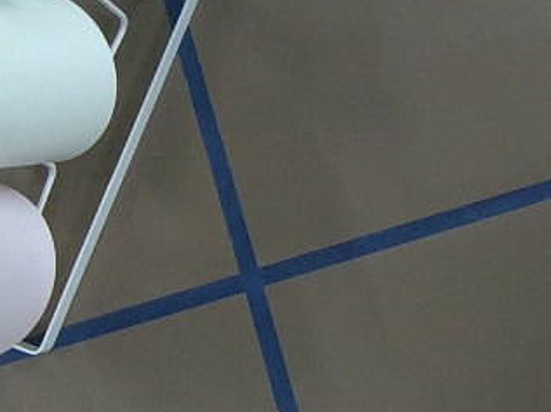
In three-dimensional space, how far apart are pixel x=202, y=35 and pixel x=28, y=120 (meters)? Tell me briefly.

About 0.150 m apart.

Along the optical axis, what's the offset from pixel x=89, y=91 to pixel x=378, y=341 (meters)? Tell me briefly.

Close to 0.078 m.

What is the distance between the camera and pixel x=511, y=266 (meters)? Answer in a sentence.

It's 0.412 m away.

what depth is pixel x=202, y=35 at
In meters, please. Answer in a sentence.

I'd say 0.442 m.

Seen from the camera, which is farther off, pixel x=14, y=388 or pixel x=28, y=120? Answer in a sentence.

Pixel x=14, y=388 is the more distant one.

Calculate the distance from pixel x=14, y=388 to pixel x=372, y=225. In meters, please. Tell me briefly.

Estimated: 0.203 m.

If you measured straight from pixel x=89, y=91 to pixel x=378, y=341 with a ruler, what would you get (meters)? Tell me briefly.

Around 0.191 m, point to point.

